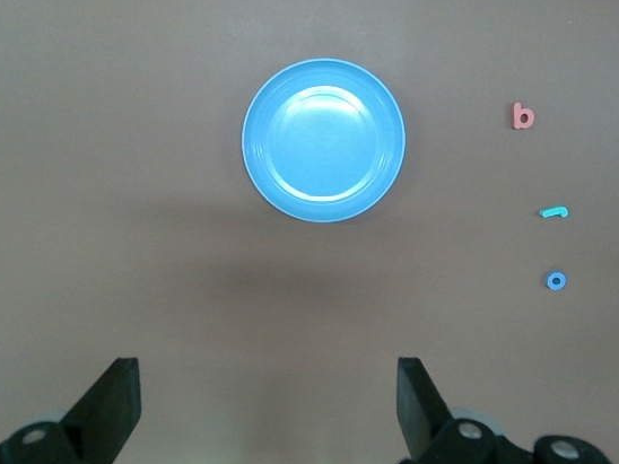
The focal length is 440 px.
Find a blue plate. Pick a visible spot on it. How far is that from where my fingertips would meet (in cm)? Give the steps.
Where the fingertips would meet: pixel (269, 366), depth ≈ 16.4 cm
Blue plate: pixel (322, 140), depth ≈ 54.6 cm
Ahead = object depth - fingertip depth = 54.6 - 16.4 = 38.2 cm
Right of the fingertips ≈ 4.2 cm
Down from the fingertips ≈ -13.8 cm
Straight-line distance = sqrt(ahead^2 + right^2 + down^2) = sqrt(38.2^2 + 4.2^2 + (-13.8)^2) = 40.8 cm
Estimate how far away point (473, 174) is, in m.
0.56
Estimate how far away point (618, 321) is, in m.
0.60
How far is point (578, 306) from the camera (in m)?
0.59
